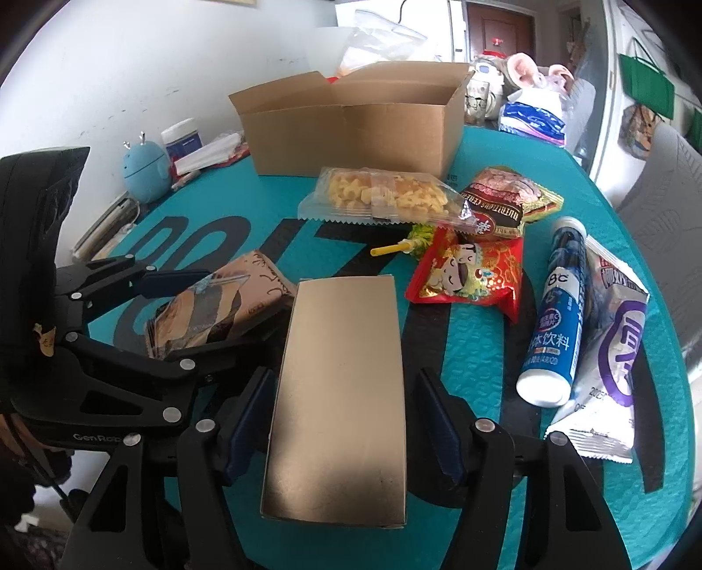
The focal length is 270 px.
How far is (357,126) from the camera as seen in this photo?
205 mm

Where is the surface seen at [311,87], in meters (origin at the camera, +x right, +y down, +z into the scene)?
(-0.054, -0.341, 0.335)

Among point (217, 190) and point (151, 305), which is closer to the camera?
point (151, 305)

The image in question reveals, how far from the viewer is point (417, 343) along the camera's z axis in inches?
5.31

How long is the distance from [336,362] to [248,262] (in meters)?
0.09

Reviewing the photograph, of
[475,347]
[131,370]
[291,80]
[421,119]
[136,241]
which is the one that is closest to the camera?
[131,370]

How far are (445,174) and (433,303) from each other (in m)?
0.16

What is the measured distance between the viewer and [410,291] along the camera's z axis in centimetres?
14.5

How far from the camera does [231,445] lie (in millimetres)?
65

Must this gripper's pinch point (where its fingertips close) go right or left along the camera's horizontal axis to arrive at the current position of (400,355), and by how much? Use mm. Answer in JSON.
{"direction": "right", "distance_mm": 19}

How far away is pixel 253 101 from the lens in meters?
0.26

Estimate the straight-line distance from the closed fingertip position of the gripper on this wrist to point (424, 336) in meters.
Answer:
0.04

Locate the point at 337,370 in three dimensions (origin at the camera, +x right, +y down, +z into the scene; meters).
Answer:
(-0.003, 0.025, 0.093)

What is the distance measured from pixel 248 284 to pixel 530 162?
39.2cm

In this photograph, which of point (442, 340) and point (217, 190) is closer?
point (442, 340)

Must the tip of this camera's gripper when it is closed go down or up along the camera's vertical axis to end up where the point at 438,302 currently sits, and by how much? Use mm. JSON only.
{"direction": "up", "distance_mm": 35}

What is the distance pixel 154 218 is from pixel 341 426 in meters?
0.38

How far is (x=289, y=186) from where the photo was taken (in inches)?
10.70

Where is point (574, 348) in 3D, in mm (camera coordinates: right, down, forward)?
(106, 23, 90)

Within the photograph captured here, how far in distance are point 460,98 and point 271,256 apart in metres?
0.28

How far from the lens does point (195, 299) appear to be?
140mm

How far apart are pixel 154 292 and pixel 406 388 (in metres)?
0.16

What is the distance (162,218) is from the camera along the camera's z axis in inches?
11.32

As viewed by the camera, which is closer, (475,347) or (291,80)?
(475,347)

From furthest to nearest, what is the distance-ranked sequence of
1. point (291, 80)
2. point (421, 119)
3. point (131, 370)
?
1. point (291, 80)
2. point (421, 119)
3. point (131, 370)

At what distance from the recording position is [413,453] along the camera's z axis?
9.9 centimetres

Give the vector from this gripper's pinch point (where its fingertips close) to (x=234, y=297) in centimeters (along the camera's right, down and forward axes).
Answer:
(-6.0, -3.8, 0.7)
